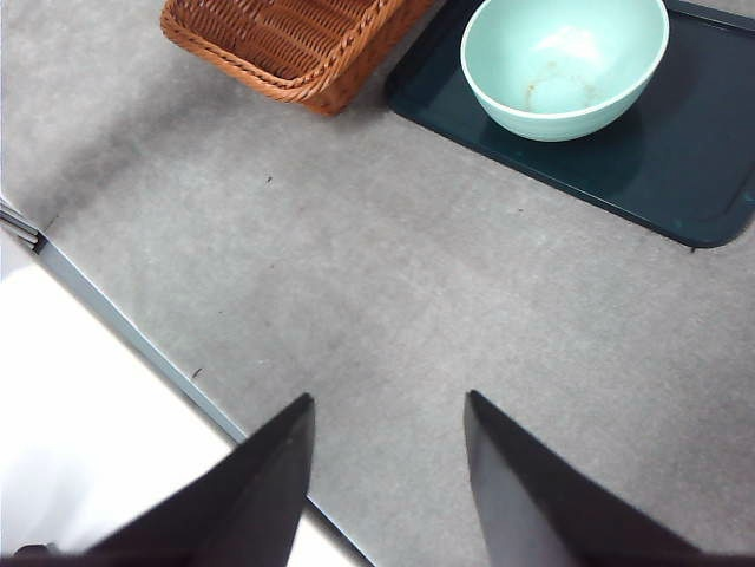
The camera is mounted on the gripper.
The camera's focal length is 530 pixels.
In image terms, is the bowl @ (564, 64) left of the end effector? No
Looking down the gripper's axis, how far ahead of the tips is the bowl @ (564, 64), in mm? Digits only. 303
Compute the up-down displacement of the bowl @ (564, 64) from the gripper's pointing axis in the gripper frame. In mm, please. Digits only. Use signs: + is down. -79
